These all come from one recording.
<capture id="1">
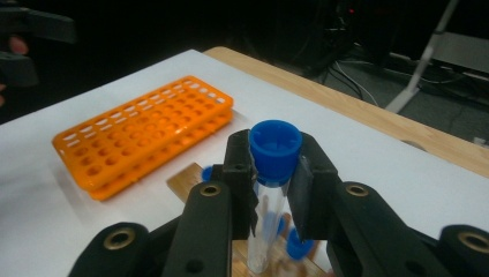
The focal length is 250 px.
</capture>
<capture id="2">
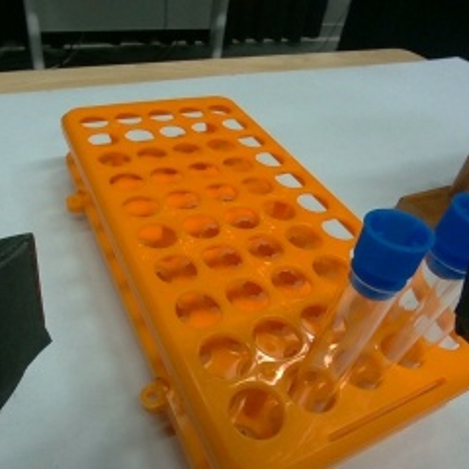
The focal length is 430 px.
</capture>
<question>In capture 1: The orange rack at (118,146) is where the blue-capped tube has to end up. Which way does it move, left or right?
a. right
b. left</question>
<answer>b</answer>
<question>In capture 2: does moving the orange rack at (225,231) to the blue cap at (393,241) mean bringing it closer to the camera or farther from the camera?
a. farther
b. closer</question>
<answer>b</answer>
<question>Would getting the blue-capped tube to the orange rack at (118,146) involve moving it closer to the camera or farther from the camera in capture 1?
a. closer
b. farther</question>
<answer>b</answer>
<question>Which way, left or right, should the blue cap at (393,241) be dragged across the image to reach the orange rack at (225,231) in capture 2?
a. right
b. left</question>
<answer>b</answer>
